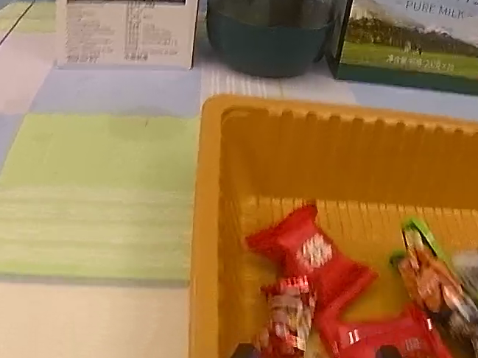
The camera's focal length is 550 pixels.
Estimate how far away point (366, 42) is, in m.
0.524
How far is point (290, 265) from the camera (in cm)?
31.6
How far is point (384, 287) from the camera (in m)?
0.341
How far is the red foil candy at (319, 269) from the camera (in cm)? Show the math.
Real size ≈ 6.2 cm
Edge pixels: (278, 222), (348, 302)
Size in pixels = √((348 − 278)² + (302 − 222)²) = 106 px
Depth = focal length × real size ÷ size in pixels = 550 × 6.2 ÷ 106 = 32.2 cm
